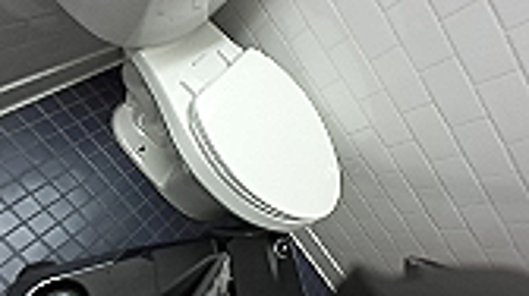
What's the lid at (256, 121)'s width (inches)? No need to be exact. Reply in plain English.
The lid at (256, 121) is roughly 16 inches across.
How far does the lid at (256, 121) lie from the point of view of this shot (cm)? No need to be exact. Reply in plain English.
The z-distance from the camera to the lid at (256, 121) is 64 centimeters.
